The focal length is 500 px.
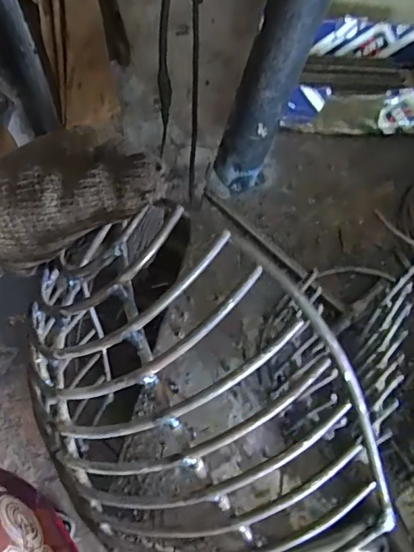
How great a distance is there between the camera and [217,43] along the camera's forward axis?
1.100 m

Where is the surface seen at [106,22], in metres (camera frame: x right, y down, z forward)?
(-0.200, -0.474, 1.010)

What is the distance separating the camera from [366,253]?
0.608m

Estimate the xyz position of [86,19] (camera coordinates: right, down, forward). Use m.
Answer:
(-0.214, -0.432, 0.905)

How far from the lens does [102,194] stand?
0.788 ft

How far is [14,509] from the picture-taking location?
30.8 cm

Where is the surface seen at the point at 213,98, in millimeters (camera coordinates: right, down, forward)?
(3, -381, 1182)

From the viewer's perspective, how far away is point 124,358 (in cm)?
32.9

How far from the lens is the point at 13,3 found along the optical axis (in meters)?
0.927

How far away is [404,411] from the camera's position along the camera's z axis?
0.503 meters

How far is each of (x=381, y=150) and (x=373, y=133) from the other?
0.079 feet

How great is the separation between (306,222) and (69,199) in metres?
0.415

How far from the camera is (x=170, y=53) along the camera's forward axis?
44.04 inches

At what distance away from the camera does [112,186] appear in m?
0.239
